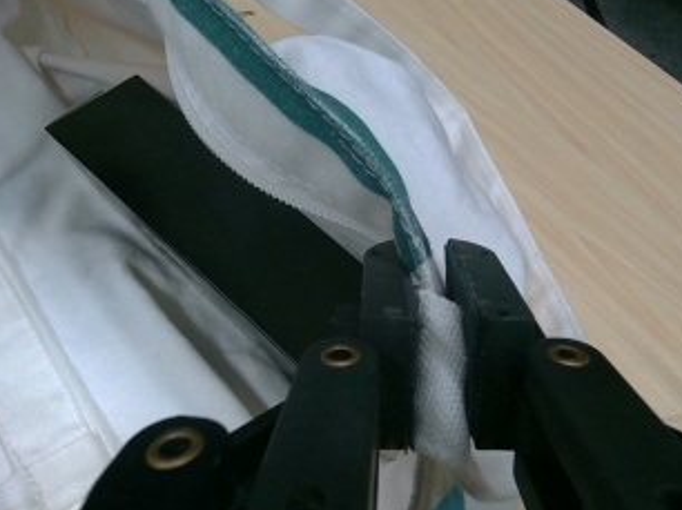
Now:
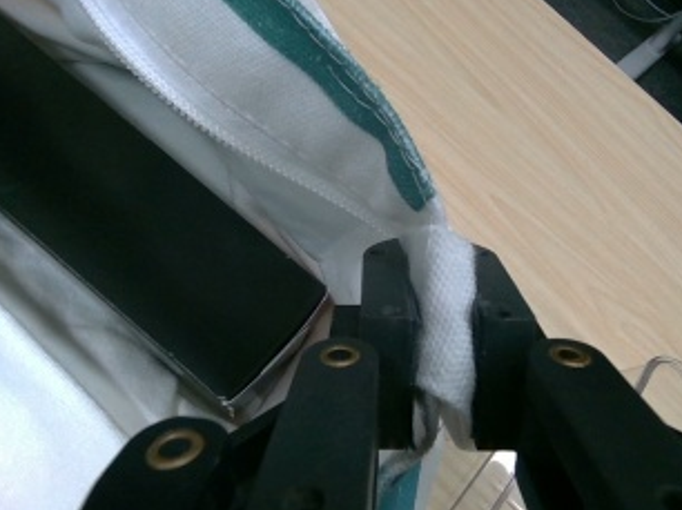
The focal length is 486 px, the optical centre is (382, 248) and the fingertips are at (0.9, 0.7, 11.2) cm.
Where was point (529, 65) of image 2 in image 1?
[617, 111]
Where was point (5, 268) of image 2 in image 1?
[177, 303]
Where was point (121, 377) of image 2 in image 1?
[263, 393]
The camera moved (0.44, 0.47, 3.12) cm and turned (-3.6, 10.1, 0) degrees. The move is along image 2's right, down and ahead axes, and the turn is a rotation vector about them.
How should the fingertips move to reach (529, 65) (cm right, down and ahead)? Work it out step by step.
Same point in image 1: (617, 111)
Lens distortion: small
Without the rotation = (617, 111) rotated by (3.6, -10.1, 0) degrees = (522, 88)
Disparity in y = 88 − 65 = 23 px
Pixels from centre = 88 − 248 = -160 px
Depth = (focal length × move down − pixels from centre × move ahead) ÷ disparity = (486 × 0.47 − (-160) × 3.12) ÷ 23 = (228.42 − (-499.2)) ÷ 23 = 727.62 ÷ 23 = 31.6 cm
Right of the camera = (x − centre x) × depth ÷ focal length = (529 − 382) × 31.6 ÷ 486 = 9.6 cm
Down from the camera = (y − centre y) × depth ÷ focal length = (65 − 248) × 31.6 ÷ 486 = -11.9 cm
From the fingertips = (right, down, depth) − fingertips = (9.6, -11.9, 31.6) − (0.9, 0.7, 11.2) = (8.7, -12.6, 20.4) cm
Between the fingers? no
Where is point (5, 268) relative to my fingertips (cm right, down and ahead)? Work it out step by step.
Same point in image 1: (177, 303)
Lens distortion: small
Without the rotation = (177, 303) rotated by (3.6, -10.1, 0) degrees = (68, 276)
Disparity in x = 68 − 5 = 63 px
Pixels from centre = 68 − 382 = -314 px
Depth = (focal length × move right − pixels from centre × move ahead) ÷ disparity = (486 × 0.44 − (-314) × 3.12) ÷ 63 = (213.84 − (-979.68)) ÷ 63 = 1193.52 ÷ 63 = 18.9 cm
Right of the camera = (x − centre x) × depth ÷ focal length = (5 − 382) × 18.9 ÷ 486 = -14.7 cm
Down from the camera = (y − centre y) × depth ÷ focal length = (268 − 248) × 18.9 ÷ 486 = 0.8 cm
From the fingertips = (right, down, depth) − fingertips = (-14.7, 0.8, 18.9) − (0.9, 0.7, 11.2) = (-15.6, 0.1, 7.7) cm
Between the fingers? no
